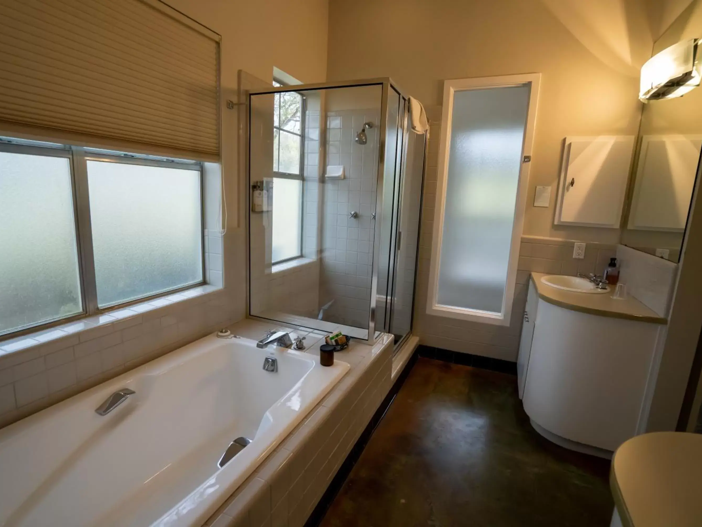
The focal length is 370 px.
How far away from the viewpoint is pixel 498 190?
117 inches

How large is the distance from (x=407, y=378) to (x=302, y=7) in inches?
113

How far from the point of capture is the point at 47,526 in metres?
1.17

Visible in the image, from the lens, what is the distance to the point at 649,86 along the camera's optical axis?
2.26 m

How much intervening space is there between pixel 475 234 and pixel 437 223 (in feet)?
1.14

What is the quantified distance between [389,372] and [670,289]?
151cm

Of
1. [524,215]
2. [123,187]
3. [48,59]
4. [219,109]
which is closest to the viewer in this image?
[48,59]

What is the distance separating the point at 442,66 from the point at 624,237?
1.78 m

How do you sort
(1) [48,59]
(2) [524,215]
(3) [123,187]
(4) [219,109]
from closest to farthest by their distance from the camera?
1. (1) [48,59]
2. (3) [123,187]
3. (4) [219,109]
4. (2) [524,215]

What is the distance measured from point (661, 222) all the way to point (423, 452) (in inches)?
71.9

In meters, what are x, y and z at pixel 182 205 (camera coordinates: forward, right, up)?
(2.05, -0.95, 0.32)

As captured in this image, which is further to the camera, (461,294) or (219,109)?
(461,294)

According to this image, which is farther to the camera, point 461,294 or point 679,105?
point 461,294

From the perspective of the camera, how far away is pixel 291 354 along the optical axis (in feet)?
6.32

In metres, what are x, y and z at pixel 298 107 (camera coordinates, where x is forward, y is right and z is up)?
(2.61, -0.38, 1.10)

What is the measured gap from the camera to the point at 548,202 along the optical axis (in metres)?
2.73

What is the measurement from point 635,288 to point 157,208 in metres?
2.75

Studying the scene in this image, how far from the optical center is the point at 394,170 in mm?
2480

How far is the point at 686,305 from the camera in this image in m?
1.79

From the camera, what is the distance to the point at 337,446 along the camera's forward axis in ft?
5.37

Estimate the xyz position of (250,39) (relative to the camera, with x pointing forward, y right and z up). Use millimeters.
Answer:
(2200, -607, 1347)

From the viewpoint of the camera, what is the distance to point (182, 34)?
1.75m
